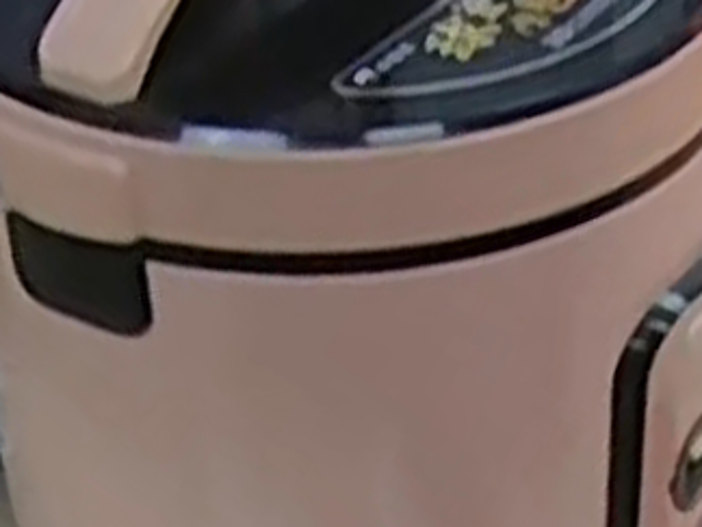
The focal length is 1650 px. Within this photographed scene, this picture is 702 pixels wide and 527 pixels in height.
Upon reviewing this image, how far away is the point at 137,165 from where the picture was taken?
465 mm

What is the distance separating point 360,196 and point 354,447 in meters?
0.18

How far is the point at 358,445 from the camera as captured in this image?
2.035 feet

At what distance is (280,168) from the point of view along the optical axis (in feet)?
1.50

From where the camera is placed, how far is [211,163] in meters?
0.46

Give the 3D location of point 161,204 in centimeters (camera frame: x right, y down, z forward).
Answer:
(-5.1, -1.7, 46.9)

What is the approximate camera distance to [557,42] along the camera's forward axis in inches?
19.14

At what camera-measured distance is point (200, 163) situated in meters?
0.46

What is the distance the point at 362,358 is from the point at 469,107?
0.17 m

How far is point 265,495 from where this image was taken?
0.59 m

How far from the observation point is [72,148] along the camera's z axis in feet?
1.55

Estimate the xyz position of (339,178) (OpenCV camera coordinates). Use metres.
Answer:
(-0.003, -0.023, 0.457)

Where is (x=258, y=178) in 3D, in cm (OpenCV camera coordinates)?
(-2.5, -2.3, 45.9)

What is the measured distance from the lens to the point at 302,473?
1.988ft
